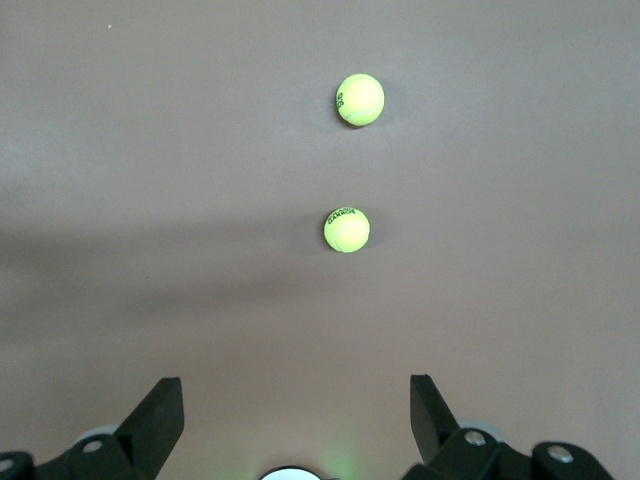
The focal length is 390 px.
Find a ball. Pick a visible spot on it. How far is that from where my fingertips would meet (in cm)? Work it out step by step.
Where the fingertips would meet: at (297, 382), depth ≈ 16.4 cm
Ball: at (361, 94), depth ≈ 52.3 cm
Ahead = object depth − fingertip depth = 52.3 − 16.4 = 35.9 cm
Right of the fingertips ≈ 6.4 cm
Down from the fingertips ≈ -25.9 cm
Straight-line distance = √(ahead² + right² + down²) = √(35.9² + 6.4² + (-25.9)²) = 44.7 cm
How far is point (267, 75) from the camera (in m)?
0.565
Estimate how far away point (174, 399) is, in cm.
14.3
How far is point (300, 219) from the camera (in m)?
0.612
